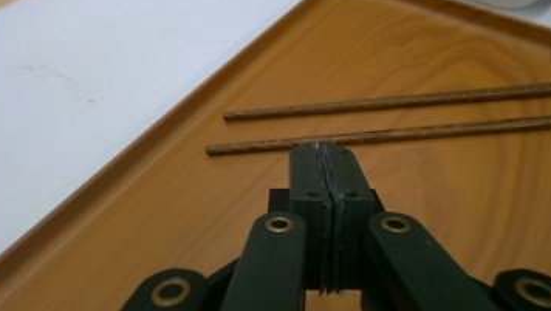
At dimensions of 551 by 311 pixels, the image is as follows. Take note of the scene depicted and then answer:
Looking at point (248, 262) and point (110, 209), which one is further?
point (110, 209)

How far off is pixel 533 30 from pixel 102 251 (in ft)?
0.94

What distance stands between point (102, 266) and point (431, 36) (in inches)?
9.58

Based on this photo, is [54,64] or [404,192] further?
[54,64]

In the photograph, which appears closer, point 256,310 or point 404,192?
point 256,310

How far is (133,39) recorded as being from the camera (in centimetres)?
25.8

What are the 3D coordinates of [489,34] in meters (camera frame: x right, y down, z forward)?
(0.148, -0.083, 0.225)

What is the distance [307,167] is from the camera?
0.302ft

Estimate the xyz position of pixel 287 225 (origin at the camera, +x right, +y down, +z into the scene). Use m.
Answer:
(0.003, 0.015, 0.071)

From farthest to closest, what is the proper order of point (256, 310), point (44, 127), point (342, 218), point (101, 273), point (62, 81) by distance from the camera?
point (62, 81) → point (44, 127) → point (101, 273) → point (342, 218) → point (256, 310)

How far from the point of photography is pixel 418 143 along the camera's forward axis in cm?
18.1

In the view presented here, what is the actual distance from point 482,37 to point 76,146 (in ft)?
0.90

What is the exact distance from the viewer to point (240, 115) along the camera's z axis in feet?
0.65

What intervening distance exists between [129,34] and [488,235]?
273 mm

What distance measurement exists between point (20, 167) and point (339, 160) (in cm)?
19.7

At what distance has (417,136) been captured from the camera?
183 millimetres

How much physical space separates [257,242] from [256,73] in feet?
0.57

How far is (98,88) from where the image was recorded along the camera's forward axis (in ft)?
0.76

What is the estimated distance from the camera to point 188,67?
0.23 meters

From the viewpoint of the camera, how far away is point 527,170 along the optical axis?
0.547 ft

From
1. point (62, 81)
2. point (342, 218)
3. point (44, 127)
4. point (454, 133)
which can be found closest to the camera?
point (342, 218)

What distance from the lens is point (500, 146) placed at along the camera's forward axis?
6.92 inches

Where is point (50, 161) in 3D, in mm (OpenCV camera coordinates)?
(-132, 4, 199)
